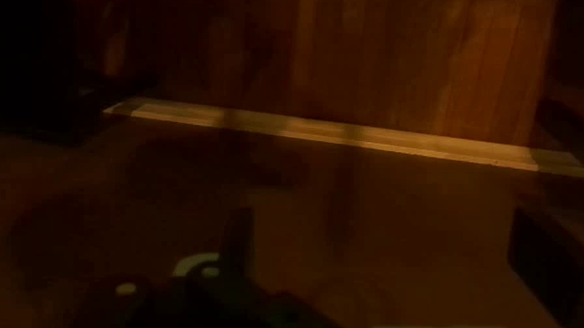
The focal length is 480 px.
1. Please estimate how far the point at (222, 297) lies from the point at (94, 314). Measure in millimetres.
28 mm.
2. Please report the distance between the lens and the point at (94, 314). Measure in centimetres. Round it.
10 cm.
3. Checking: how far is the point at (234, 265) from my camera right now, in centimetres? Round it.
13 cm.
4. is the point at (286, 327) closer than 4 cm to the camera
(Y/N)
N.
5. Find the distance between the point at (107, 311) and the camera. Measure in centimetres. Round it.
10 cm.
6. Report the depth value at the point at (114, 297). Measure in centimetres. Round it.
11 cm.
